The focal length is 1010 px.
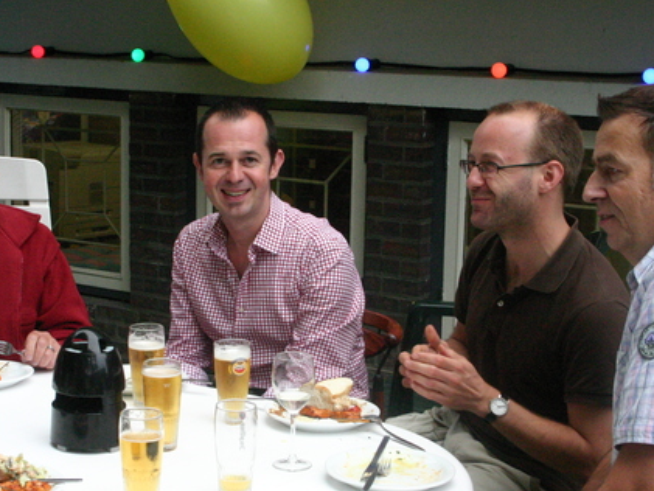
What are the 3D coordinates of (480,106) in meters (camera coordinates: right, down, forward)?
(0.63, -0.57, 4.16)

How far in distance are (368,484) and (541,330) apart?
2.28 feet

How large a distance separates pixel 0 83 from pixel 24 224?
112 inches

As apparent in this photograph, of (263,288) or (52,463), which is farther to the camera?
(263,288)

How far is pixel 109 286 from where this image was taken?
18.3 ft

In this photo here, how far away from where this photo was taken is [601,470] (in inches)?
82.3

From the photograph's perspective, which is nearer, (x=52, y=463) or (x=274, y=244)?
(x=52, y=463)

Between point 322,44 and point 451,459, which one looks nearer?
point 451,459

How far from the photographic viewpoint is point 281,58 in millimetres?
3991

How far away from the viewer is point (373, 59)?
440 centimetres

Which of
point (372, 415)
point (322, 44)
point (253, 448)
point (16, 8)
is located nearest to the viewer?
point (253, 448)

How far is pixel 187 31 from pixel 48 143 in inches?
82.6

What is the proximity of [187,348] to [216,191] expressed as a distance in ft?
1.59

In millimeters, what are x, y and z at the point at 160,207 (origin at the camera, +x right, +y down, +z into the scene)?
(-851, -195, 5166)

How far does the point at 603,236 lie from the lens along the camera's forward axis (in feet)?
11.4

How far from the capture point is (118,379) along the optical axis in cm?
203

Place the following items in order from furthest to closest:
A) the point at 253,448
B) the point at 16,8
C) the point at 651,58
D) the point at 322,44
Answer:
the point at 16,8 > the point at 322,44 > the point at 651,58 > the point at 253,448

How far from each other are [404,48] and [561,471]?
95.8 inches

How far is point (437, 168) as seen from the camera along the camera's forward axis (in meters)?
4.46

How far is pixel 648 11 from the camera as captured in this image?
376 centimetres

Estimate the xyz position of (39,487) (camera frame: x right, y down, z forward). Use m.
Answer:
(-0.52, 0.43, 1.80)

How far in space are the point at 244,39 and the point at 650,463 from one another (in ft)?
8.43

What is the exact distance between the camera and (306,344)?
2.82 meters
